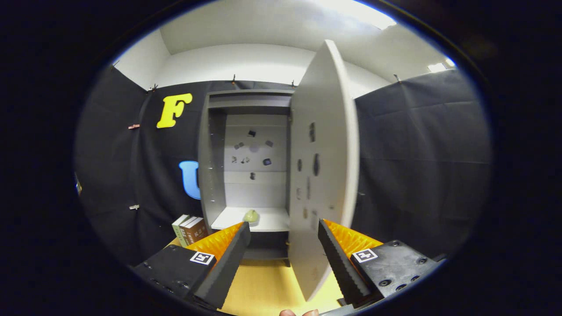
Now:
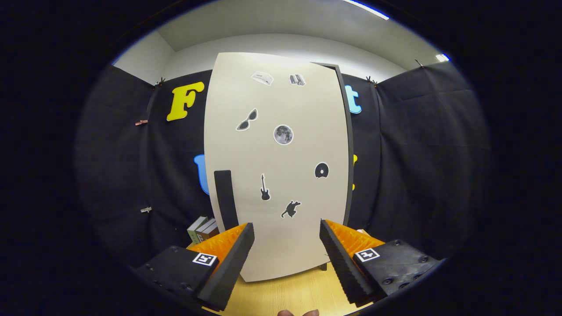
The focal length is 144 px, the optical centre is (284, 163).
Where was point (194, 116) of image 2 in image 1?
[182, 126]
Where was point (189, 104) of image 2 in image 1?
[177, 114]
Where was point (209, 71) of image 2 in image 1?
[198, 83]
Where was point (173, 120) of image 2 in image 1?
[162, 128]
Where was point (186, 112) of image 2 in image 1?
[174, 121]
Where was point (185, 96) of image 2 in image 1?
[174, 106]
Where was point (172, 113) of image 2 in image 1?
[162, 120]
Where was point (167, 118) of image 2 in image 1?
[157, 125]
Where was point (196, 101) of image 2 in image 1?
[185, 112]
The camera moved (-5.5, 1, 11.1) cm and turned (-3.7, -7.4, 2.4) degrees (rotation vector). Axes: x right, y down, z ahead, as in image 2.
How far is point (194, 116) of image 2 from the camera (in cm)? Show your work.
Same point in image 1: (182, 126)
Lens distortion: too large to triangulate
Depth by eye ≈ 64.2 cm
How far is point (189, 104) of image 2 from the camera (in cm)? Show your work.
Same point in image 1: (177, 114)
Lens distortion: too large to triangulate
Depth by eye ≈ 62.2 cm
